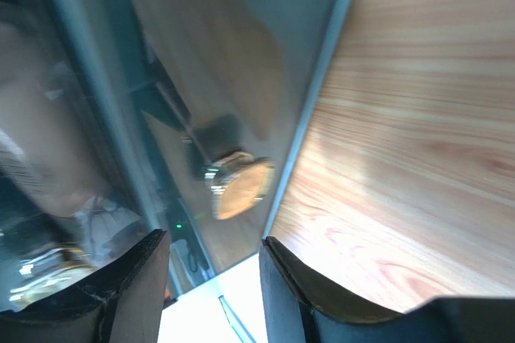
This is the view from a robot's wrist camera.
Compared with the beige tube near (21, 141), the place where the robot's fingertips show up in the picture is lower.
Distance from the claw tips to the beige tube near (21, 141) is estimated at 80 millimetres.
